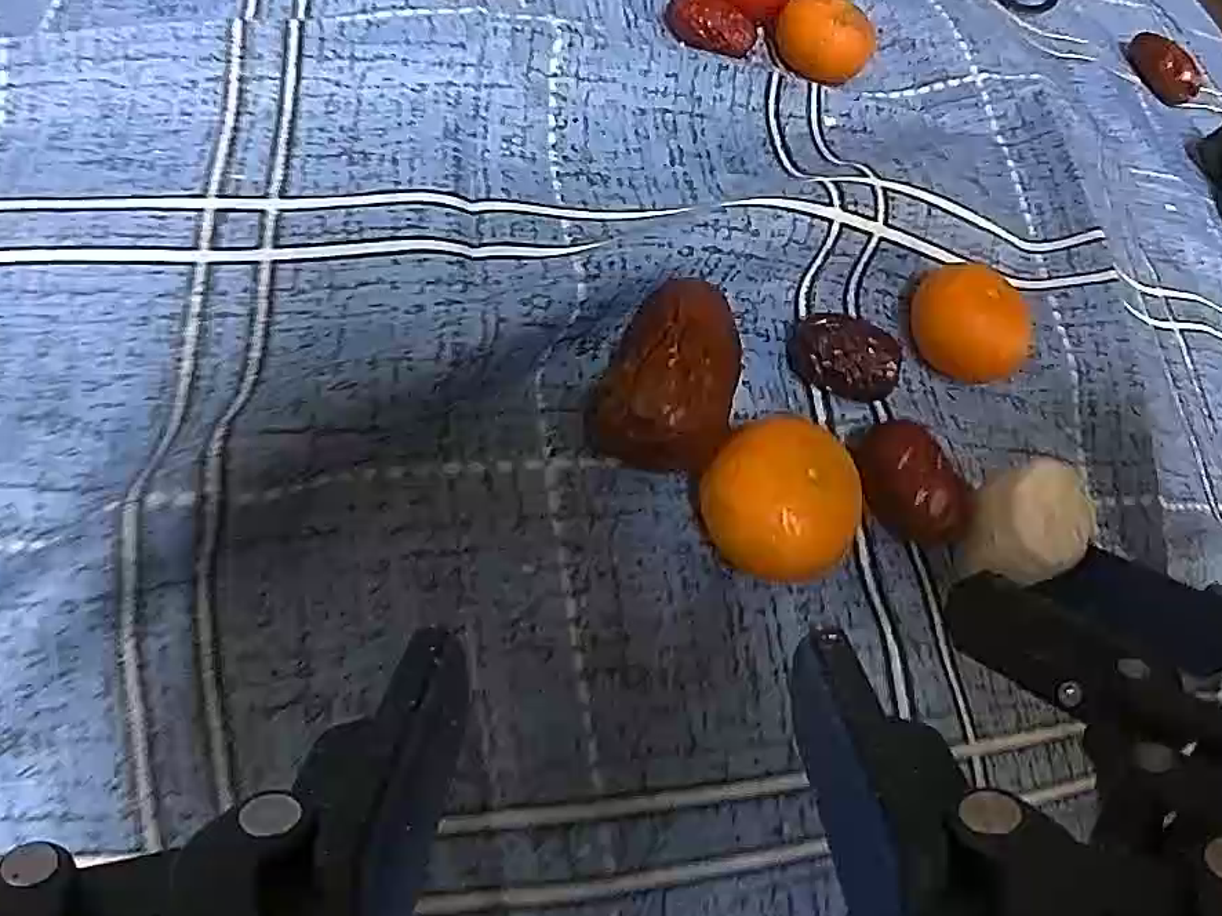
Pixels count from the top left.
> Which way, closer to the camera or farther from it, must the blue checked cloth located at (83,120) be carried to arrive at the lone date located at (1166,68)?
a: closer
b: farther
b: farther
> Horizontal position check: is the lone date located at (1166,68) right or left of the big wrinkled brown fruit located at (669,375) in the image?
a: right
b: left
a: right
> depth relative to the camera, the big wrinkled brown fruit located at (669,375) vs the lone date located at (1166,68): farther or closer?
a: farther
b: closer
b: closer
